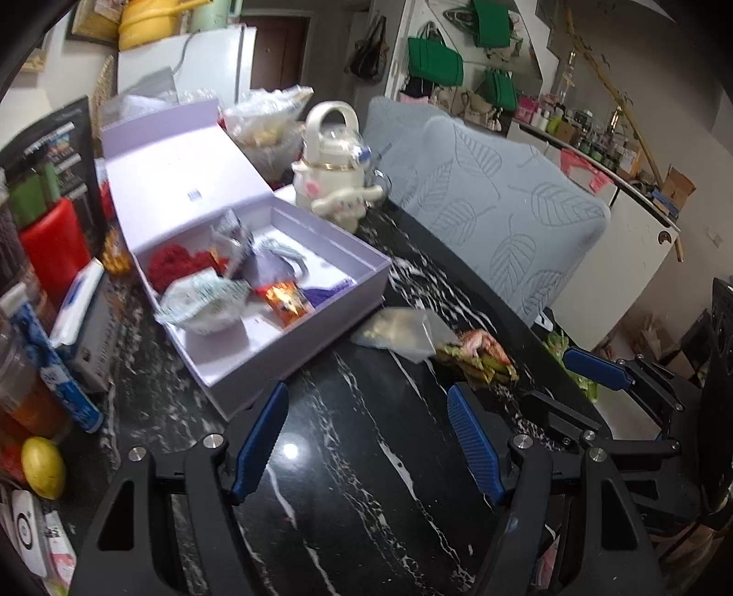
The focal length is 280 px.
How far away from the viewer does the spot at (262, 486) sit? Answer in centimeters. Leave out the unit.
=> 17
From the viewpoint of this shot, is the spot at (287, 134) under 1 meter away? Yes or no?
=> Yes.
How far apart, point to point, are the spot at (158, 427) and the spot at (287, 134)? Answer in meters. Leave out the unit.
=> 0.55
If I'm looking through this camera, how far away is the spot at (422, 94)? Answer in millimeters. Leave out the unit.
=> 1506
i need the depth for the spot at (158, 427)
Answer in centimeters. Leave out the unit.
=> 18
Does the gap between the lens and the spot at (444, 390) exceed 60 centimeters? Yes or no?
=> No.
